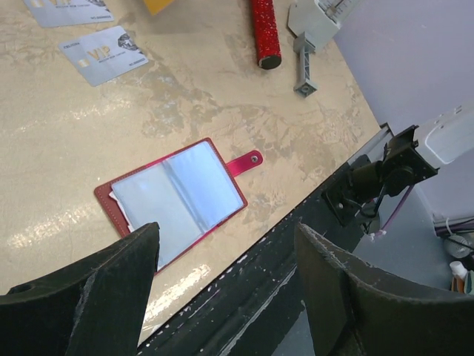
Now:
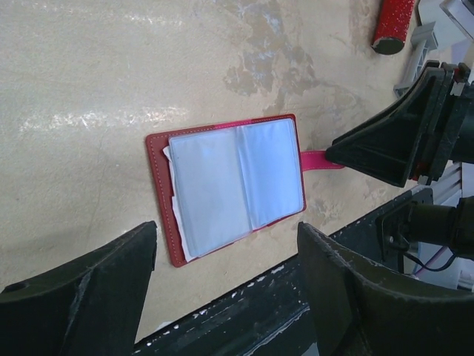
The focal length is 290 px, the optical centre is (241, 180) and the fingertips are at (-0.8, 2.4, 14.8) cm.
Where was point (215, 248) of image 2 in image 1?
[177, 254]
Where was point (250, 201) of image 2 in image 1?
[195, 211]
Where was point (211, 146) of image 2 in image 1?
[146, 180]
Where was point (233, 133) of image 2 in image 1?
[161, 166]
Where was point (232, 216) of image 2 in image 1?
[183, 226]
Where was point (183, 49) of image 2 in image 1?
[102, 122]
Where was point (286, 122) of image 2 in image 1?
[202, 144]
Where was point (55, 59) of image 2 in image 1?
[10, 160]
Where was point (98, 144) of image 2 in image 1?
[59, 206]
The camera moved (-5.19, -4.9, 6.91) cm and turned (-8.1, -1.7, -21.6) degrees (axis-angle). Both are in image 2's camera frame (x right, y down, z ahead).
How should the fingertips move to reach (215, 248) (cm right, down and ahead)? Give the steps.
Same point in image 1: (177, 254)
Lens distortion: small
With the camera's turn undone = (177, 254) rotated by (8.1, 1.7, 21.6) degrees = (172, 186)
Shift in y = 186 - 248 = -62 px
Pixels from centre = 186 - 180 = 6 px
Depth = (focal length * move down - pixels from centre * move ahead) / shift = (290 * (-4.9) - 6 * 6.91) / (-62) = (-1421 - 41.46) / (-62) = -1462.46 / (-62) = 23.6 cm
Right of the camera = (x - centre x) * depth / focal length = (215 - 241) * 23.6 / 290 = -2.1 cm
Down from the camera = (y - centre y) * depth / focal length = (248 - 180) * 23.6 / 290 = 5.5 cm
From the fingertips = (right, down, depth) - fingertips = (-2.1, 5.5, 23.6) - (-0.8, 2.4, 14.8) = (-1.3, 3.1, 8.8) cm
Would closing now pinch that exact spot? no
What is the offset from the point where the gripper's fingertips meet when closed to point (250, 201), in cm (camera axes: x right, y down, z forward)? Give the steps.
Same point in image 1: (195, 211)
Lens distortion: small
With the camera's turn undone = (195, 211) rotated by (8.1, 1.7, 21.6) degrees = (203, 153)
Shift in y = 153 - 201 = -48 px
Pixels from centre = 153 - 180 = -27 px
Depth = (focal length * move down - pixels from centre * move ahead) / shift = (290 * (-4.9) - (-27) * 6.91) / (-48) = (-1421 - (-186.57)) / (-48) = -1234.43 / (-48) = 25.7 cm
Right of the camera = (x - centre x) * depth / focal length = (250 - 241) * 25.7 / 290 = 0.8 cm
Down from the camera = (y - centre y) * depth / focal length = (201 - 180) * 25.7 / 290 = 1.9 cm
From the fingertips = (right, down, depth) - fingertips = (0.8, 1.9, 25.7) - (-0.8, 2.4, 14.8) = (1.6, -0.5, 10.9) cm
Would closing now pinch that exact spot? no
